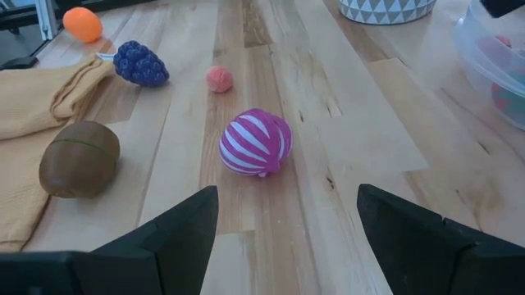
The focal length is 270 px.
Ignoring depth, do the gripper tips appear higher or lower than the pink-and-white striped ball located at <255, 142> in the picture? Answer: lower
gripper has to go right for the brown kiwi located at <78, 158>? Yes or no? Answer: no
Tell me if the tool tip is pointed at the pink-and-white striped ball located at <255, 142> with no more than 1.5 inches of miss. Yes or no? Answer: yes
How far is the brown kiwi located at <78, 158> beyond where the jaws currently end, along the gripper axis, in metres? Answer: 0.088 metres
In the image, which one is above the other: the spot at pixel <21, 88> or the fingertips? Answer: the spot at pixel <21, 88>
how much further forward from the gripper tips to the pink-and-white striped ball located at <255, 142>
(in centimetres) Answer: 7.4 centimetres
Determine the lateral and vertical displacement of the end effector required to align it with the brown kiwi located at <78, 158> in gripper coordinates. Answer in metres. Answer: left by 0.150 metres and down by 0.020 metres
